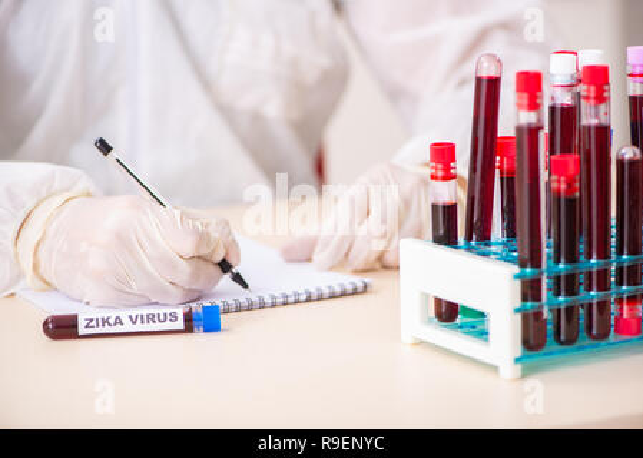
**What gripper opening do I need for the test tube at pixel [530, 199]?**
The width across the test tube at pixel [530, 199] works out to 1.4 cm.

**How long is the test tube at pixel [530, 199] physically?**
Along its longest axis, the test tube at pixel [530, 199] measures 15.4 cm.

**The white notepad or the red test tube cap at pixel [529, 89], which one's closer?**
Of the two, the red test tube cap at pixel [529, 89] and the white notepad, the one nearest the camera is the red test tube cap.

